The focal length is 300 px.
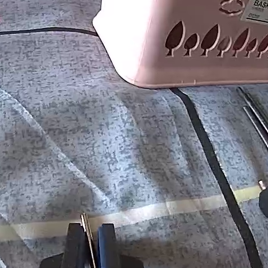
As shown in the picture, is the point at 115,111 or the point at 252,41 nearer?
the point at 115,111

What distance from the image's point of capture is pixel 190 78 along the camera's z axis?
0.207m

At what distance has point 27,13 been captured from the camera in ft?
0.732

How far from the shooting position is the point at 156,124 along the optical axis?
17.0 centimetres

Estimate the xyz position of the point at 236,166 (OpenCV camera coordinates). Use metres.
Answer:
(0.060, 0.018, 0.165)

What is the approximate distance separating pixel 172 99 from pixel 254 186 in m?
0.073

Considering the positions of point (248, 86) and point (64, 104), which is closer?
point (64, 104)

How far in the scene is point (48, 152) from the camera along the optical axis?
143 millimetres

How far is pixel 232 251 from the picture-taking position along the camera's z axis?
13.1cm

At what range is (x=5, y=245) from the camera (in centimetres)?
10.9

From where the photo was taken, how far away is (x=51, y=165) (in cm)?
13.9

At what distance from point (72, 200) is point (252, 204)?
0.315 ft

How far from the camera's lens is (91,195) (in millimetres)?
134

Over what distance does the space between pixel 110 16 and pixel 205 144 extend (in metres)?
0.115

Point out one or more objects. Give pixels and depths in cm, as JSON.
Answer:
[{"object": "pink chopstick basket", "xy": [193, 10], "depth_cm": 16.4}, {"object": "thin metal chopstick", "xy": [85, 218], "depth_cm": 12.5}]

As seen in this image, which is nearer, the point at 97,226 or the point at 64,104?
the point at 97,226

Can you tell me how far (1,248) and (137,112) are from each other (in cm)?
10.3

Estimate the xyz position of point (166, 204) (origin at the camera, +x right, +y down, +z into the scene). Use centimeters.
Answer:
(1.6, 3.3, 13.9)
